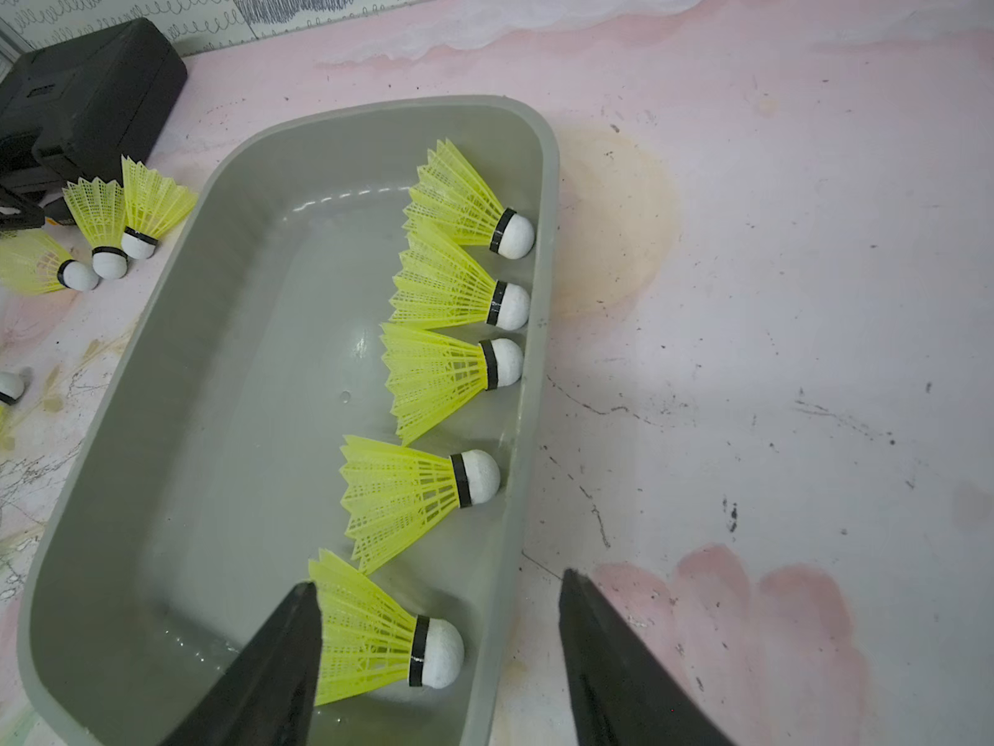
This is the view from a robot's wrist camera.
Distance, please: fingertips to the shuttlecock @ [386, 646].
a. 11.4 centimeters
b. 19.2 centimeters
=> a. 11.4 centimeters
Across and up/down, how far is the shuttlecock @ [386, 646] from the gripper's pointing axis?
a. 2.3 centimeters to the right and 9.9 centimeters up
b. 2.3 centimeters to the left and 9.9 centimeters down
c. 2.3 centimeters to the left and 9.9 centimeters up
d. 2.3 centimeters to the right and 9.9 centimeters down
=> b. 2.3 centimeters to the left and 9.9 centimeters down
